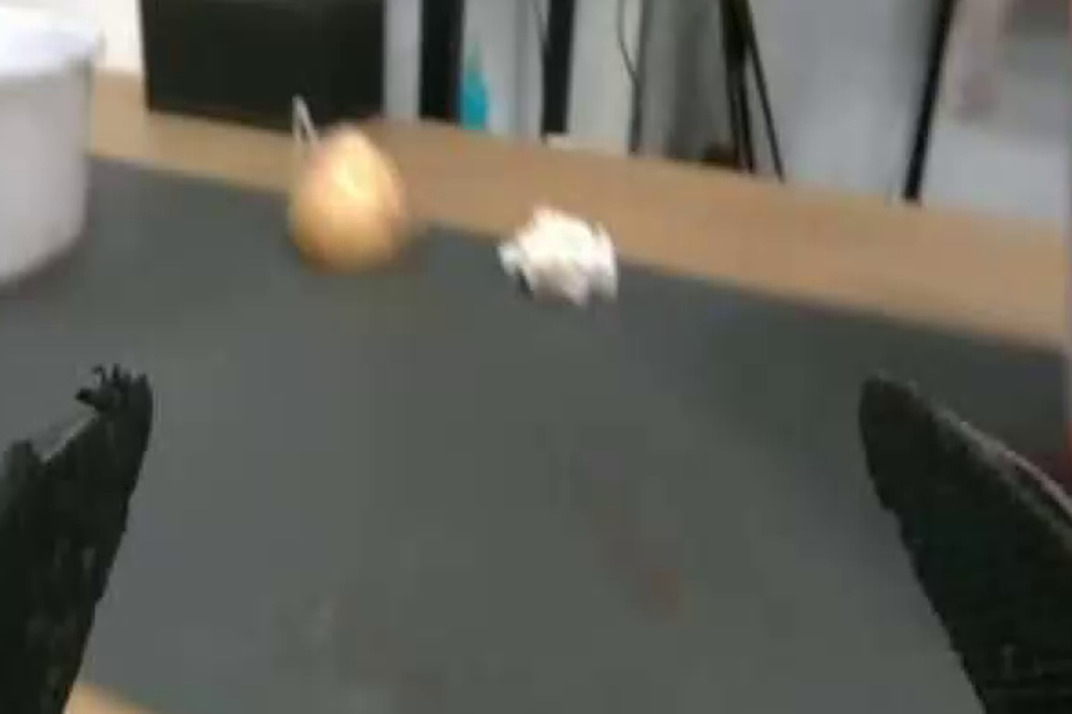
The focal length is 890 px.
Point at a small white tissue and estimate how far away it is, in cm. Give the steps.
Position in the image: (565, 258)
Edges: (507, 239), (616, 276)
Span in the image = sqrt((616 - 507)^2 + (276 - 239)^2) = 115 px
Real span: about 6.9 cm
Depth = focal length * real span / span in the image = 890 * 6.9 / 115 = 53.4 cm
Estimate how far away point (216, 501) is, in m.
0.353
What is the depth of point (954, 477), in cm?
11.0
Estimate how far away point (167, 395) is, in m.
0.417
